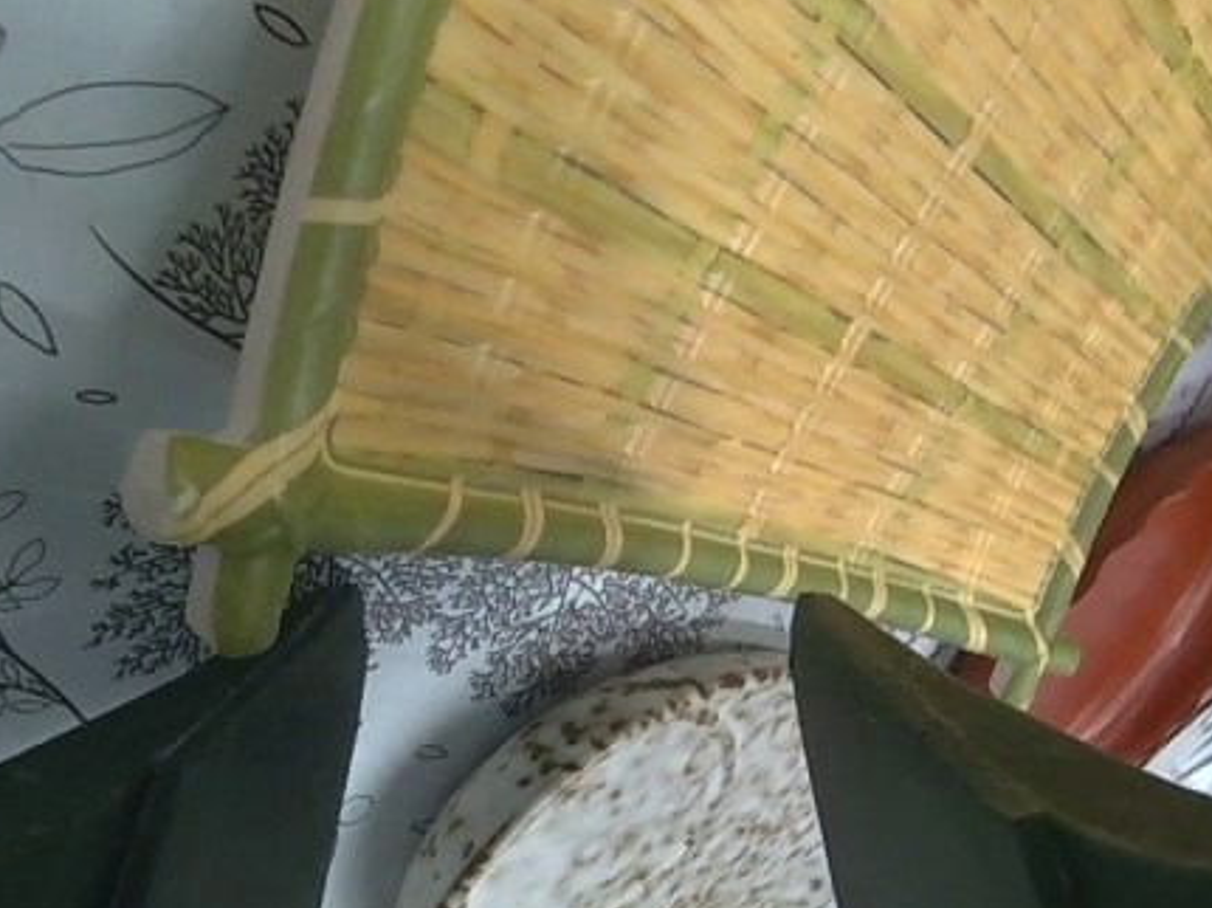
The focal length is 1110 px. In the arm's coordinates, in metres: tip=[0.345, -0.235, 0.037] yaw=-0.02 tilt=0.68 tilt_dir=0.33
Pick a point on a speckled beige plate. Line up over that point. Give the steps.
Speckled beige plate: pixel (627, 861)
Going straight down, the gripper lands at: (494, 542)
Error right in the picture ≈ 0.025 m
Error up in the picture ≈ -0.098 m
Picture right, in the arm's axes = (cos(yaw), sin(yaw)) = (cos(-0.02), sin(-0.02)) = (1.000, -0.020)
Picture up, in the arm's axes = (-sin(yaw), cos(yaw)) = (0.020, 1.000)
Move = error right × picture right + error up × picture up = 0.025 × (1.000, -0.020) + (-0.098) × (0.020, 1.000) = (0.023, -0.099) m
Goal = tip + move = (0.345, -0.235) + (0.023, -0.099) = (0.368, -0.334) m
Distance to move = √(0.023² + (-0.099)²) = 0.102 m
Already lined up (within 0.02 m)? 0.102 ≥ 0.02, so no
